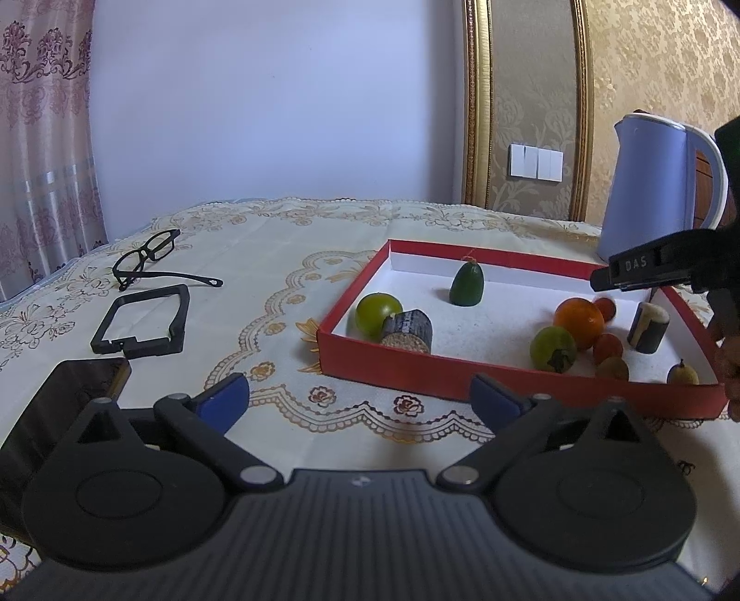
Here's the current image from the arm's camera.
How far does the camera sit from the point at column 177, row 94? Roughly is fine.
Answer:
~83 cm
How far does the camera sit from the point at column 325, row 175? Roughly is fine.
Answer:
~95 cm
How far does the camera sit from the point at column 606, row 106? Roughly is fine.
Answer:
~77 cm
